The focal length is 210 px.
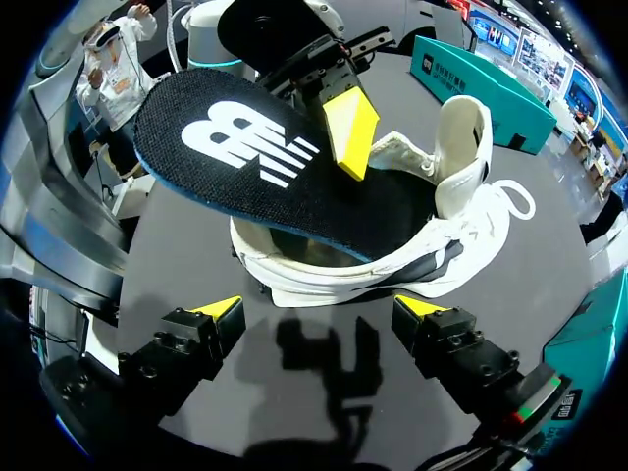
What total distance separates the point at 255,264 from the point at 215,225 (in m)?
0.16

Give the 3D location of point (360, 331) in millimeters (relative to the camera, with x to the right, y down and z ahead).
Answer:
(40, 99, 175)

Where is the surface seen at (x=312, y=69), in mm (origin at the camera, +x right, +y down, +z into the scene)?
(-4, -107, 113)

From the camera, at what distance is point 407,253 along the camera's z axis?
0.11 m

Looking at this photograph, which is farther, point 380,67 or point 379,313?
point 380,67

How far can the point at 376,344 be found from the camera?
16.7cm

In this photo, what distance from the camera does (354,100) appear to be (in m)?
0.08

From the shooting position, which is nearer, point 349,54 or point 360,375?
point 349,54

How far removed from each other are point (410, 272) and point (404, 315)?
5.0 cm

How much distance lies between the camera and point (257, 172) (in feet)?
0.22

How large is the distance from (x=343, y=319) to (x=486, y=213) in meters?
0.17

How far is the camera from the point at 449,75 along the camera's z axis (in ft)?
1.00

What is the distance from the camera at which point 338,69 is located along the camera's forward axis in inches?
3.82

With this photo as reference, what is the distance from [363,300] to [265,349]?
0.11 m

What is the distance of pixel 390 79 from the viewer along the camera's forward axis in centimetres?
43.7

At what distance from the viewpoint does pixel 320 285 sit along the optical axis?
0.12 m

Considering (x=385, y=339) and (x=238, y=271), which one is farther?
(x=238, y=271)

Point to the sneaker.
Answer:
(343, 270)
